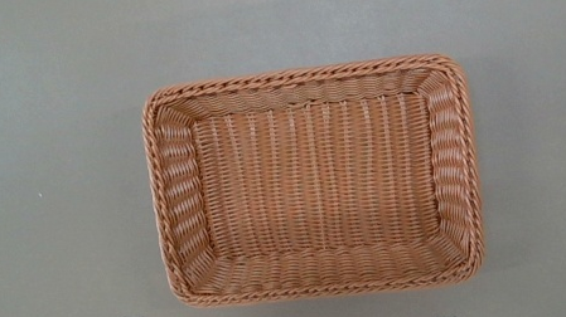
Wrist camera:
1. narrower than 40 centimetres, the brown basket?
(1) Yes
(2) No
1
2. From end to end, how long is the brown basket?
(1) 58 centimetres
(2) 20 centimetres
(3) 100 centimetres
(4) 34 centimetres
4
